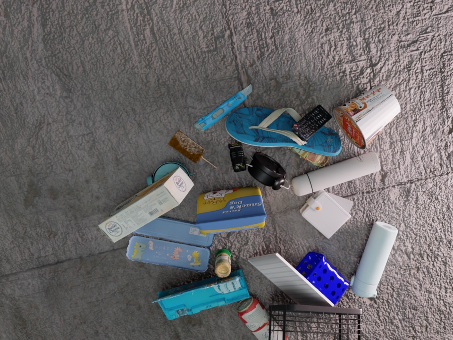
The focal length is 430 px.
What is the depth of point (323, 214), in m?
1.113
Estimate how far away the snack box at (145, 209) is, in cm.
99.5
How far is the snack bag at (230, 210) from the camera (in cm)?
101.4
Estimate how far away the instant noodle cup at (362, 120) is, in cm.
104.4
